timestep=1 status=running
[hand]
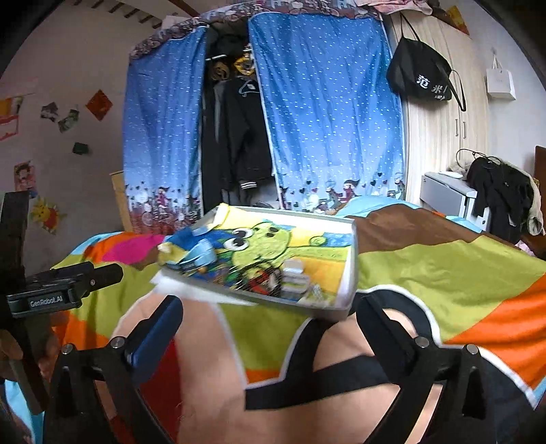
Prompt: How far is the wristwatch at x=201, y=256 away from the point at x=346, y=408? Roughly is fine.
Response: roughly 33 cm

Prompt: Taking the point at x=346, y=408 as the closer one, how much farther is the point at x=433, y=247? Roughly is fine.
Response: roughly 16 cm

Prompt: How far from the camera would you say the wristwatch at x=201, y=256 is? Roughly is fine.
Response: roughly 36 cm

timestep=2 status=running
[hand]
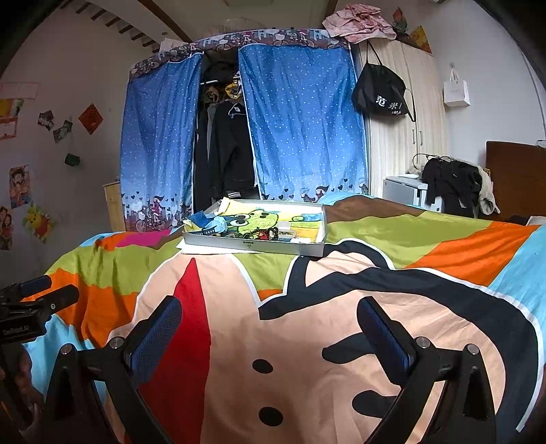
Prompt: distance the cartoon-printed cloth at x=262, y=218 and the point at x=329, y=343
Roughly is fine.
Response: roughly 41 cm

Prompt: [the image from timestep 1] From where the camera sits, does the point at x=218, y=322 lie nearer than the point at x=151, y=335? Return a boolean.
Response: false

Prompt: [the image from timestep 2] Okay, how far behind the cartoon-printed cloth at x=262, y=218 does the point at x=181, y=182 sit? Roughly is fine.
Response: roughly 53 cm

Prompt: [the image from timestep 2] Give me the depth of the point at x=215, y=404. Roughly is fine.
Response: roughly 19 cm

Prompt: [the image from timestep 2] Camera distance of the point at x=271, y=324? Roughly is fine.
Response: roughly 35 cm

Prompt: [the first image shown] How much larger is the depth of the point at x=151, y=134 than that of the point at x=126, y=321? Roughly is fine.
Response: roughly 69 cm

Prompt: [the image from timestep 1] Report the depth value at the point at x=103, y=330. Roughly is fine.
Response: roughly 30 cm

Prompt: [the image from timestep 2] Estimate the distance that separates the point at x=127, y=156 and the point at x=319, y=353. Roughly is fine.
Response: roughly 155 cm

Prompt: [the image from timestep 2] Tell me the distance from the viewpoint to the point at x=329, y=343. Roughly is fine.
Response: roughly 30 cm

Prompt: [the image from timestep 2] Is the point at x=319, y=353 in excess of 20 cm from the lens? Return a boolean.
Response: true

